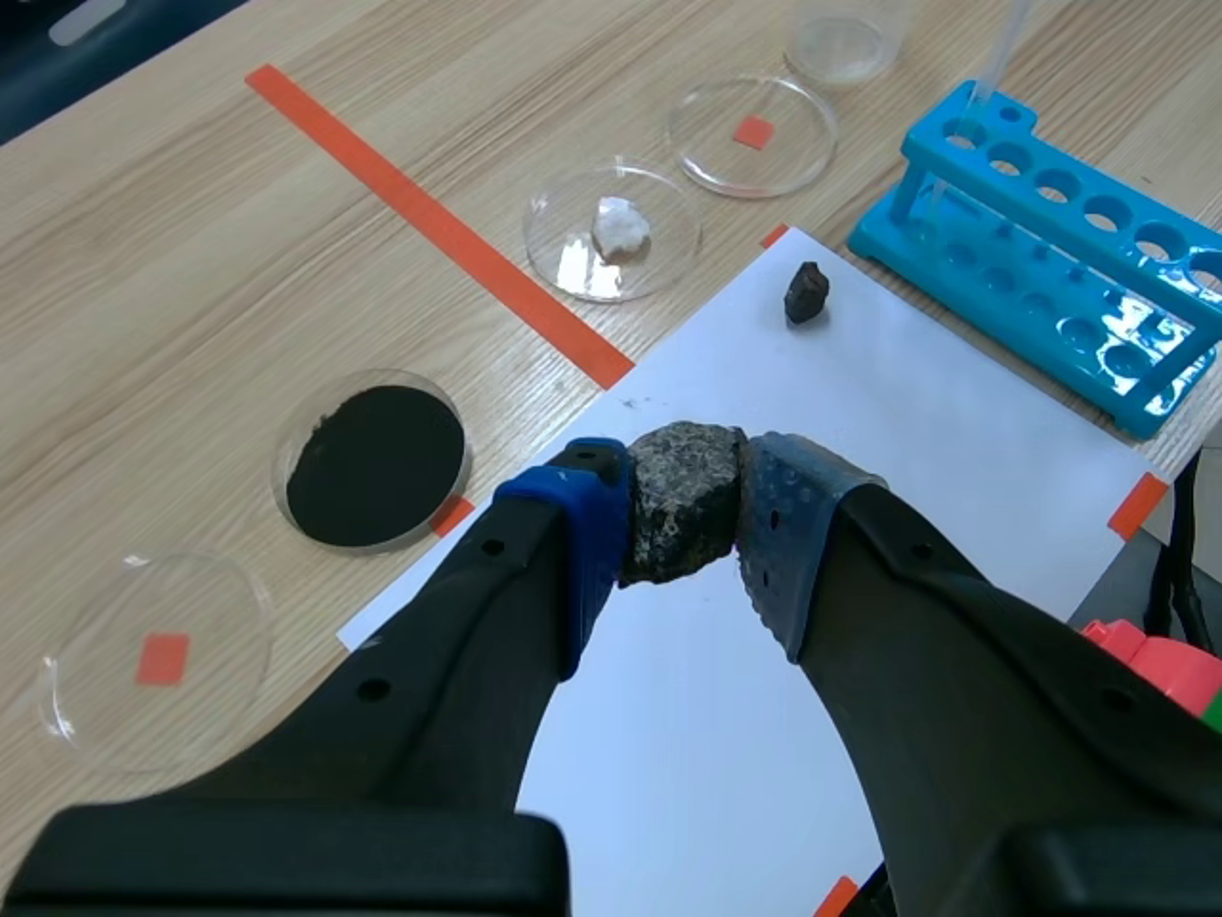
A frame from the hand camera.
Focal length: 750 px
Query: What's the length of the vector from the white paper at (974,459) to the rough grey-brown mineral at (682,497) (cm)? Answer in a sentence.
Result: A string stretched from the white paper to the rough grey-brown mineral would measure 23.7 cm.
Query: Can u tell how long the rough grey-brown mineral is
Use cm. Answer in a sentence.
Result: Lengthwise, the rough grey-brown mineral comes in at around 3.0 cm.
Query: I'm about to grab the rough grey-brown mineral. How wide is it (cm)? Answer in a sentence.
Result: The span of the rough grey-brown mineral from edge to edge is 2.0 cm.
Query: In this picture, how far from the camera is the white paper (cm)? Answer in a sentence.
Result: The depth of the white paper is 32.4 cm.
